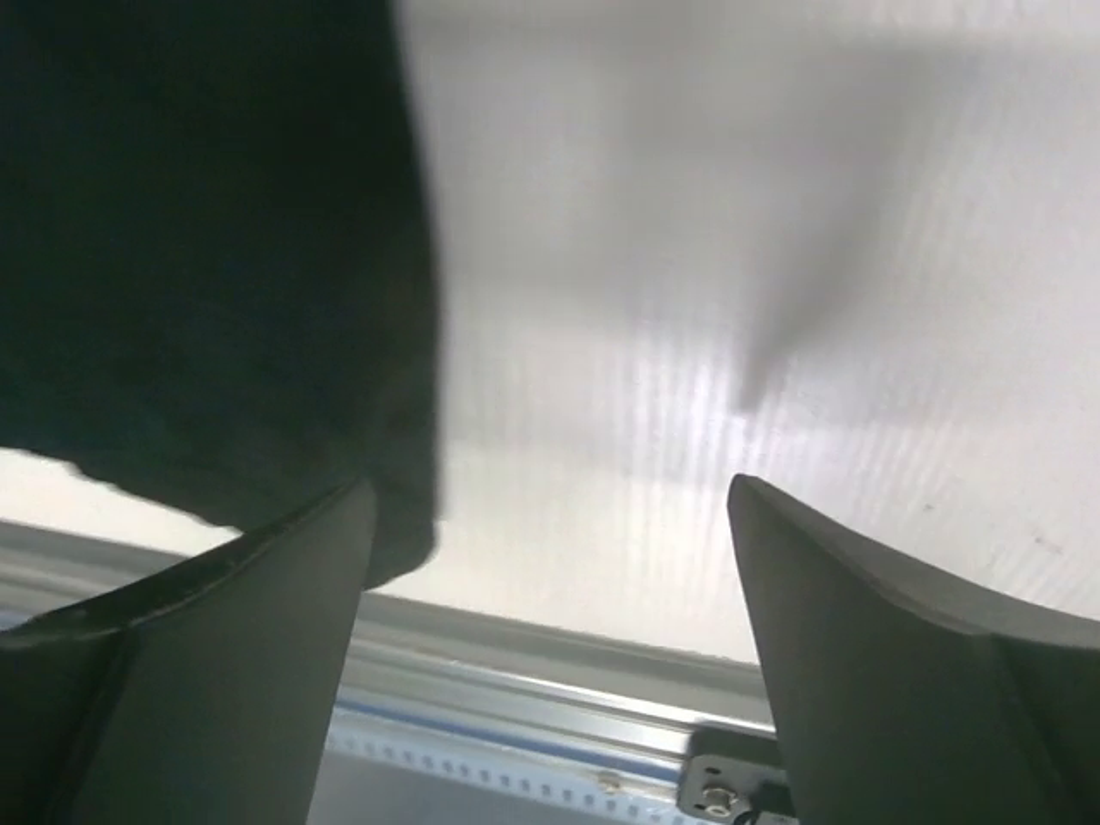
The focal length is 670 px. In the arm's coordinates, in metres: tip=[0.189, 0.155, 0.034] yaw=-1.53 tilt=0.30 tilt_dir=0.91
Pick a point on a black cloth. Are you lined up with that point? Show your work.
Black cloth: pixel (219, 322)
Spot straight below the gripper: (585, 401)
Offset right in the picture ≈ -0.096 m
Offset up in the picture ≈ 0.014 m
Picture right, in the arm's axes = (cos(yaw), sin(yaw)) = (cos(-1.53), sin(-1.53)) = (0.041, -0.999)
Picture up, in the arm's axes = (-sin(yaw), cos(yaw)) = (0.999, 0.041)
Move = offset right × picture right + offset up × picture up = -0.096 × (0.041, -0.999) + 0.014 × (0.999, 0.041) = (0.010, 0.096) m
Goal = tip + move = (0.189, 0.155) + (0.010, 0.096) = (0.199, 0.251) m
Distance to move = √(0.010² + 0.096²) = 0.097 m
Lined up (within 0.02 m)? 0.097 ≥ 0.02, so no
